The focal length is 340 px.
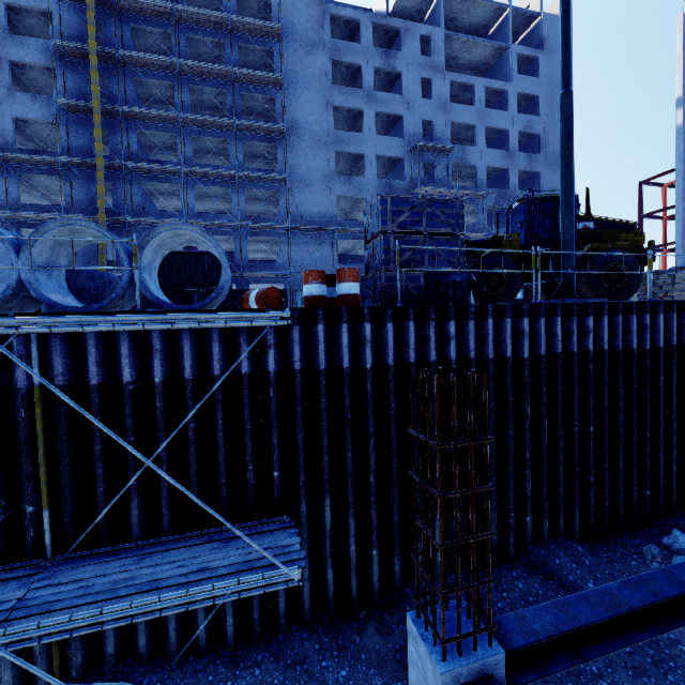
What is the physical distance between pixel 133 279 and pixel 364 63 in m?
35.4

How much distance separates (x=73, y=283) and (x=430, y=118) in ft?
117

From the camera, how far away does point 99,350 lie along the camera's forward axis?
233 inches

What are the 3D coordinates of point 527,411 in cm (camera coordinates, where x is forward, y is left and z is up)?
(827, -446, -167)

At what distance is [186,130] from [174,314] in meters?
30.4

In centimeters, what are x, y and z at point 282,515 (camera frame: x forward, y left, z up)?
(681, 120, -344)

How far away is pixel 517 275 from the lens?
11852mm

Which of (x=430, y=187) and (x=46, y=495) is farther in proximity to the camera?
(x=430, y=187)

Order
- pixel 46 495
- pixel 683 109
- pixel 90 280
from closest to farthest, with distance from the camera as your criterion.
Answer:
pixel 46 495 → pixel 90 280 → pixel 683 109

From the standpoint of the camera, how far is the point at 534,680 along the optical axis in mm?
3109

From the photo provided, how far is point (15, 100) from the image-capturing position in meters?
24.8

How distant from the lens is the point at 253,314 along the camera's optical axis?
495 cm

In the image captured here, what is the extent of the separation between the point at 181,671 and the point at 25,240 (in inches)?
337

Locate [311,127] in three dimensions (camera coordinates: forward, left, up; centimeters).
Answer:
(3042, 271, 1906)

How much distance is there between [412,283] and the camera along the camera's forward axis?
8.28 m

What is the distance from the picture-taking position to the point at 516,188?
36219mm

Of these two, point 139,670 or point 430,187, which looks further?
point 430,187

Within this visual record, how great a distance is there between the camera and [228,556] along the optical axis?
564cm

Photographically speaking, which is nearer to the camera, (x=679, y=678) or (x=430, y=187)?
(x=679, y=678)

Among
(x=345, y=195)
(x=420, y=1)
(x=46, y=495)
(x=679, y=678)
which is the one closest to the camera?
(x=46, y=495)

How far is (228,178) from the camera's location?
28375 mm

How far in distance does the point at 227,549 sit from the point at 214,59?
39.5m

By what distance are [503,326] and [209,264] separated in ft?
68.5
